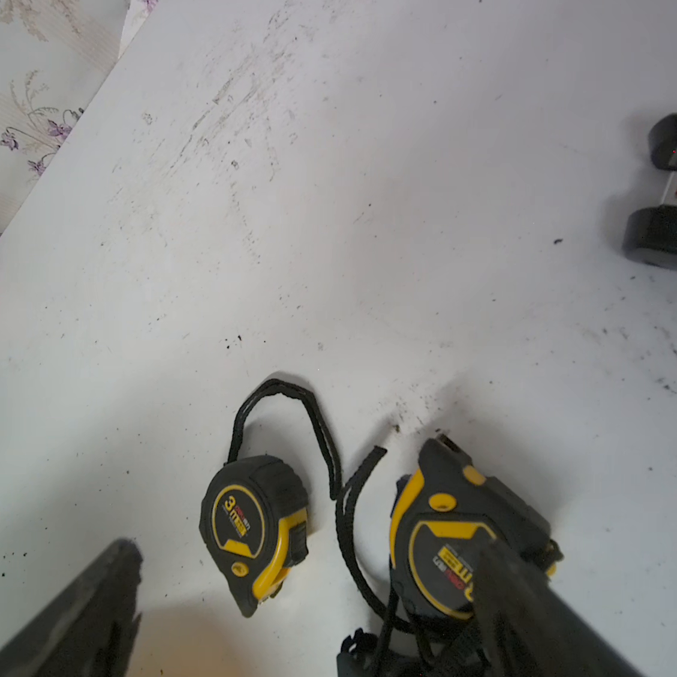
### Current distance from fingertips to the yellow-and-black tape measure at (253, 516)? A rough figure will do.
5in

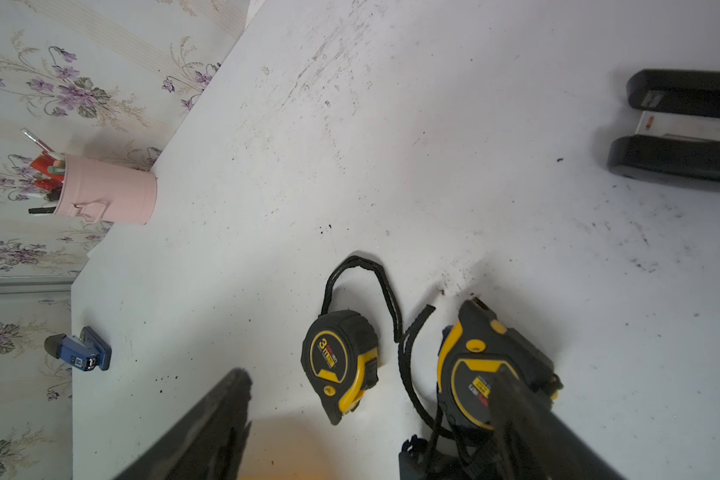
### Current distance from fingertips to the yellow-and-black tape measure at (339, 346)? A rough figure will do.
5in

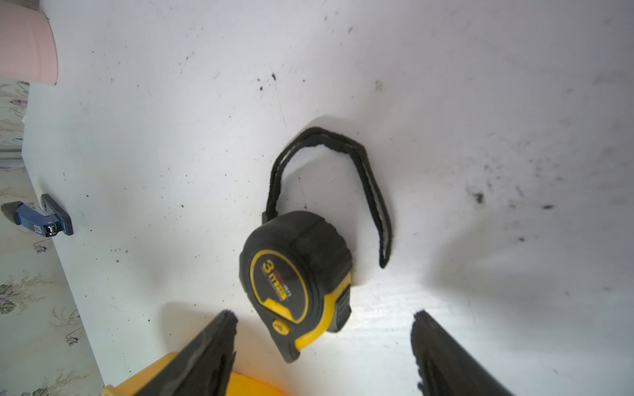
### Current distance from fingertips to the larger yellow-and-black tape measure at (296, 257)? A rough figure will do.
1in

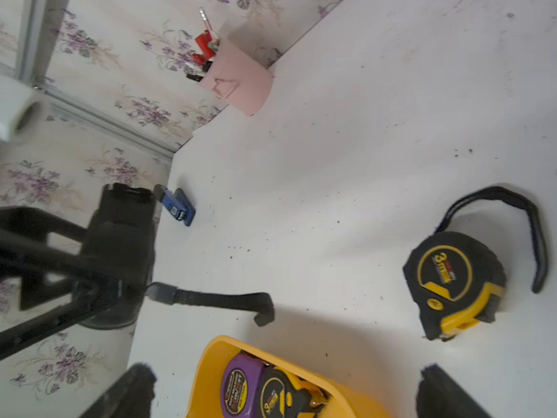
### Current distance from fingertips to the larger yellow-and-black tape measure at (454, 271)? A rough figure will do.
7in

